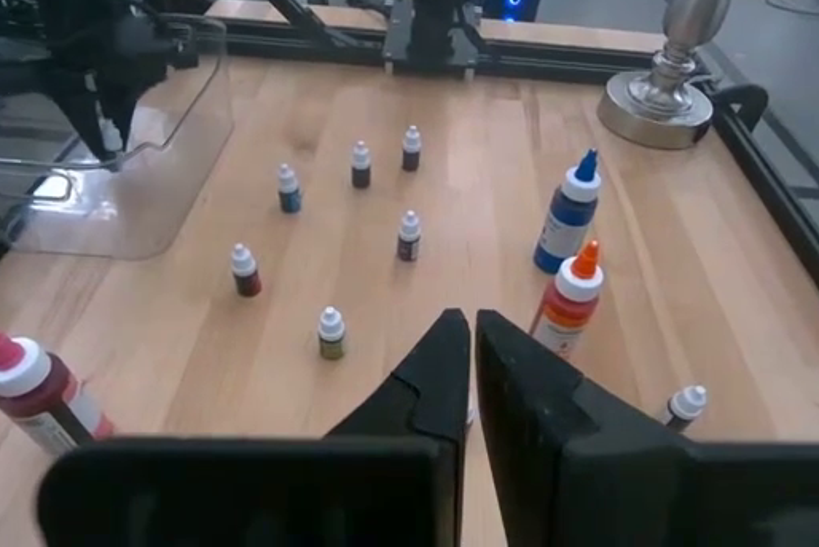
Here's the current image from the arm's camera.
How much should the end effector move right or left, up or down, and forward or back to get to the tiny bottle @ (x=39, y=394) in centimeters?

20.8 cm to the left, then 10.6 cm down, then 13.1 cm forward

